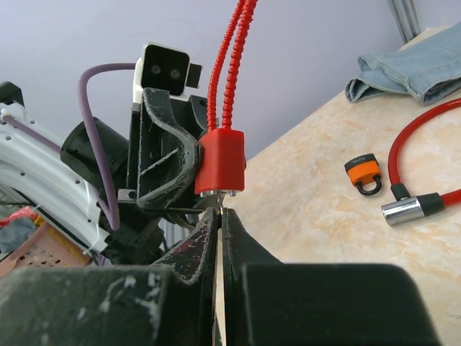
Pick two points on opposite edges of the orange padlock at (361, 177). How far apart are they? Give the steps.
Physical size: about 4.2 cm
Edge pixels: (351, 182), (379, 169)
Size in the image = sqrt((379 - 351)^2 + (182 - 169)^2) = 31 px
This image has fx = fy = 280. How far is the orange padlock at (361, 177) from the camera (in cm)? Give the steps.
Depth = focal length * physical size / size in the image = 280 * 4.2 / 31 = 37.9 cm
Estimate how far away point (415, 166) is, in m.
0.385
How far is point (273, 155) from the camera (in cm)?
65.5
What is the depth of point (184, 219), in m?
0.288
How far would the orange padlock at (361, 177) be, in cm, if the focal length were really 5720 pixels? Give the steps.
Depth = focal length * physical size / size in the image = 5720 * 4.2 / 31 = 775.0 cm
